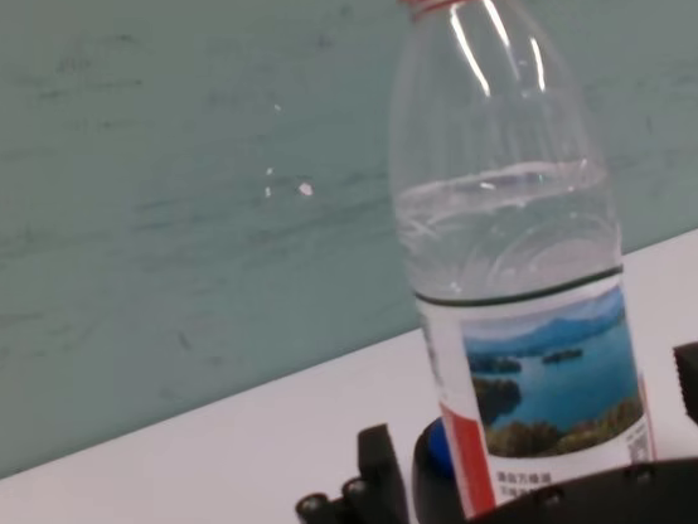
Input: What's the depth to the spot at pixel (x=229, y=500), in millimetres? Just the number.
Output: 388
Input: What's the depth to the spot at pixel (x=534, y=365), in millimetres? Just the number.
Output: 199
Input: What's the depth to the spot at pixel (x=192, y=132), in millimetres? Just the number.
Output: 487
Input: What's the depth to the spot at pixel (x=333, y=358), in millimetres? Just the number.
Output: 548
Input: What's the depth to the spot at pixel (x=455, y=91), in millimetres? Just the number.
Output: 202
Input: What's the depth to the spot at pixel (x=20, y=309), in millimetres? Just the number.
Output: 466
